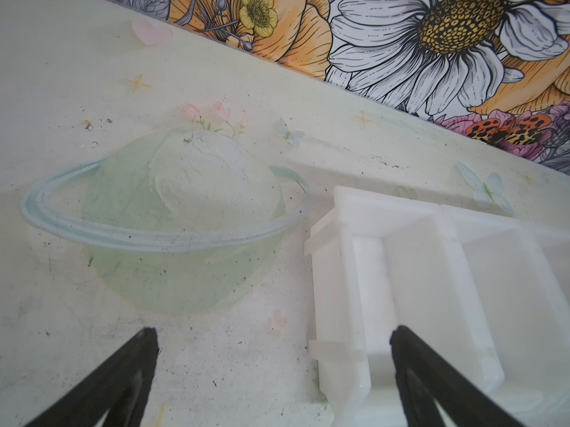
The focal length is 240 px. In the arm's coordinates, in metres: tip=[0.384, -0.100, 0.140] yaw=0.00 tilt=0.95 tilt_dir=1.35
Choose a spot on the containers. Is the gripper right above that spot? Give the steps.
Containers: pixel (368, 281)
Spot straight below the gripper: (233, 335)
Offset right in the image: about 0.149 m
Offset up in the image: about 0.050 m
Image right, in the arm's axes = (cos(yaw), sin(yaw)) = (cos(0.00), sin(0.00)) = (1.000, 0.000)
Image up, in the arm's axes = (-sin(yaw), cos(yaw)) = (0.000, 1.000)
Move = offset right * image right + offset up * image up = 0.149 * (1.000, 0.000) + 0.050 * (0.000, 1.000) = (0.149, 0.050) m
New position = tip + move = (0.384, -0.100) + (0.149, 0.050) = (0.533, -0.050) m
Length of the move = sqrt(0.149^2 + 0.050^2) = 0.157 m
Lined up (within 0.02 m)? 0.157 >= 0.02, so no
